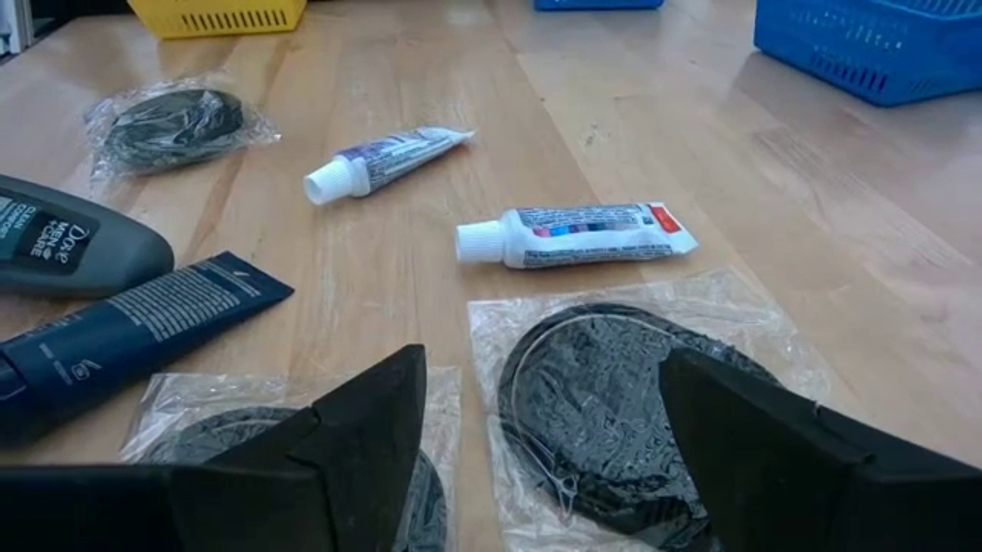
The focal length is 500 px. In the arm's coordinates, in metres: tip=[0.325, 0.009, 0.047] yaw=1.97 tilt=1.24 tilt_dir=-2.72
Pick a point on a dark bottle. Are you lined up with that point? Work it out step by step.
Dark bottle: pixel (80, 252)
Going straight down, the gripper lands at: (537, 489)
Gap right in the image ≈ -0.172 m
Gap up in the image ≈ 0.083 m
Image right, in the arm's axes = (cos(yaw), sin(yaw)) = (cos(1.97), sin(1.97)) = (-0.389, 0.921)
Image up, in the arm's axes = (-sin(yaw), cos(yaw)) = (-0.921, -0.389)
Move = gap right · image right + gap up · image up = -0.172 · (-0.389, 0.921) + 0.083 · (-0.921, -0.389) = (-0.010, -0.191) m
Target = tip + move = (0.325, 0.009) + (-0.010, -0.191) = (0.315, -0.182) m
Distance to move = √((-0.010)² + (-0.191)²) = 0.191 m
Lined up (within 0.02 m)? 0.191 ≥ 0.02, so no
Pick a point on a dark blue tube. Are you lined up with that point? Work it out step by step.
Dark blue tube: pixel (80, 358)
Going straight down, the gripper lands at: (537, 489)
Gap right in the image ≈ -0.142 m
Gap up in the image ≈ 0.033 m
Image right, in the arm's axes = (cos(yaw), sin(yaw)) = (cos(1.97), sin(1.97)) = (-0.389, 0.921)
Image up, in the arm's axes = (-sin(yaw), cos(yaw)) = (-0.921, -0.389)
Move = gap right · image right + gap up · image up = -0.142 · (-0.389, 0.921) + 0.033 · (-0.921, -0.389) = (0.025, -0.144) m
Target = tip + move = (0.325, 0.009) + (0.025, -0.144) = (0.350, -0.135) m
Distance to move = √(0.025² + (-0.144)²) = 0.146 m
Lined up (within 0.02 m)? 0.146 ≥ 0.02, so no
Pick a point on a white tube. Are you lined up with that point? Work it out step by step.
White tube: pixel (540, 238)
Going straight down, the gripper lands at: (537, 489)
Gap right in the image ≈ 0.008 m
Gap up in the image ≈ 0.096 m
Image right, in the arm's axes = (cos(yaw), sin(yaw)) = (cos(1.97), sin(1.97)) = (-0.389, 0.921)
Image up, in the arm's axes = (-sin(yaw), cos(yaw)) = (-0.921, -0.389)
Move = gap right · image right + gap up · image up = 0.008 · (-0.389, 0.921) + 0.096 · (-0.921, -0.389) = (-0.092, -0.030) m
Target = tip + move = (0.325, 0.009) + (-0.092, -0.030) = (0.233, -0.021) m
Distance to move = √((-0.092)² + (-0.030)²) = 0.097 m
Lined up (within 0.02 m)? 0.097 ≥ 0.02, so no
